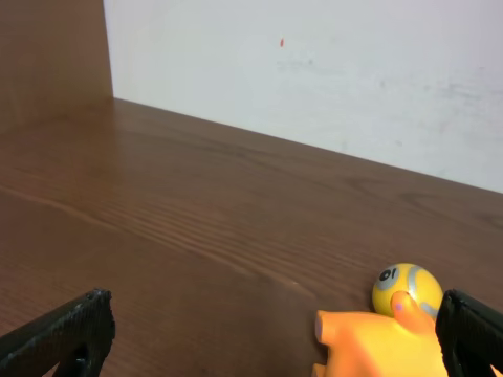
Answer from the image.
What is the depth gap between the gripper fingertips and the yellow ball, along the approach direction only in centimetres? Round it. 15cm
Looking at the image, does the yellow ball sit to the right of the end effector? Yes
